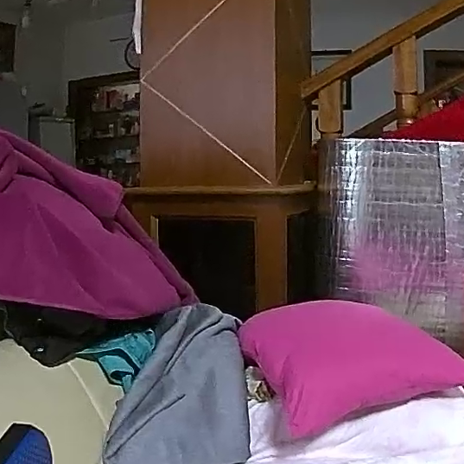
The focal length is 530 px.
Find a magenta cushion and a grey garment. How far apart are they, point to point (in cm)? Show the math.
Magenta cushion: pixel (337, 359), depth ≈ 91.4 cm
Grey garment: pixel (183, 414), depth ≈ 91.0 cm
Offset in the image plane ≈ 28.8 cm
Depth offset = 91.4 - 91.0 = 0.4 cm
Distance = sqrt(offset in the image plane^2 + depth offset^2) = sqrt(28.8^2 + 0.4^2) = 28.8 cm
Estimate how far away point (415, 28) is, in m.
1.280
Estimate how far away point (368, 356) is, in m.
0.929
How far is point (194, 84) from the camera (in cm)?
125.0
